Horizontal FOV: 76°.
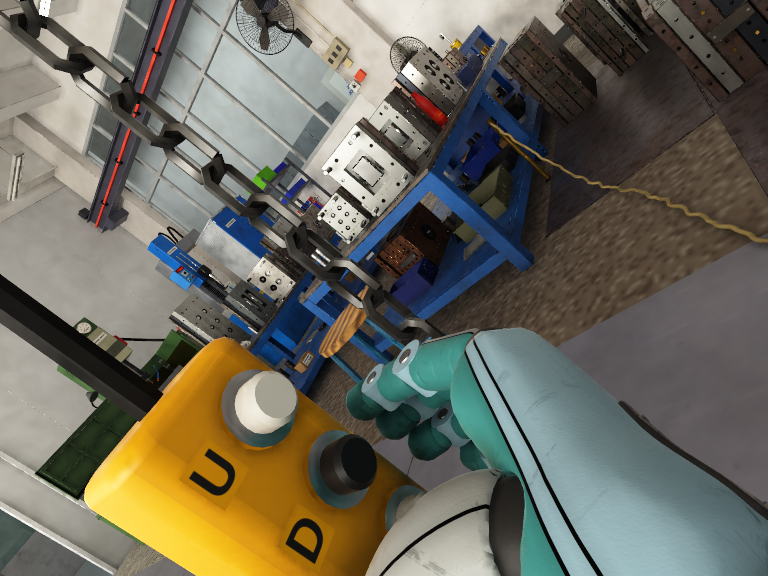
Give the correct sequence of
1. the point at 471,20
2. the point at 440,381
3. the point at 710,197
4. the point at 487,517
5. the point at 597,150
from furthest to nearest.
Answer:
the point at 471,20
the point at 597,150
the point at 710,197
the point at 440,381
the point at 487,517

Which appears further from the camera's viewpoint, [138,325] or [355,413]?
[138,325]

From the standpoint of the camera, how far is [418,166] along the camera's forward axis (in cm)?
196.7

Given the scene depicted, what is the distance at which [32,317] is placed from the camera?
15.2 cm

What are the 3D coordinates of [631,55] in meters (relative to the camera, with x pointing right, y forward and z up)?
(1.251, 2.489, 1.175)

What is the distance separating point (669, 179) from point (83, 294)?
7423mm

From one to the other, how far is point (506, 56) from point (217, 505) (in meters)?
2.908

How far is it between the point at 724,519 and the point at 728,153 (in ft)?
5.306

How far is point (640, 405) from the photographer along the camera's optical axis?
101.7 centimetres

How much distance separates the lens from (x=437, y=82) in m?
2.571

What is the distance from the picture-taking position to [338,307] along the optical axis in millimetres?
3837

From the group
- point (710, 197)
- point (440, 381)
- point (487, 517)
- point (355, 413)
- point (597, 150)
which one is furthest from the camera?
point (597, 150)

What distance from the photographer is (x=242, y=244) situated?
19.313ft

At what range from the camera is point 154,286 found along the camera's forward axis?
7594 millimetres

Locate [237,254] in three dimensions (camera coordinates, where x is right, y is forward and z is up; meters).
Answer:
(-1.790, 6.015, 0.409)

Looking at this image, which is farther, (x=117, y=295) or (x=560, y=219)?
(x=117, y=295)

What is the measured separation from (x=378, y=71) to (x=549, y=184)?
3375mm

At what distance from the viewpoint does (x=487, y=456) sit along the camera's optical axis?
4.36 inches

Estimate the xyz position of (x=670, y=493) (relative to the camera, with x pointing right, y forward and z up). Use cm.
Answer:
(4.2, 7.2, -3.0)

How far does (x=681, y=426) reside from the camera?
2.973 ft

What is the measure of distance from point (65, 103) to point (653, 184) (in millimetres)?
7815

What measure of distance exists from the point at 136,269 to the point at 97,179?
1426 mm

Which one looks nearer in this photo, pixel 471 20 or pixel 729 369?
pixel 729 369
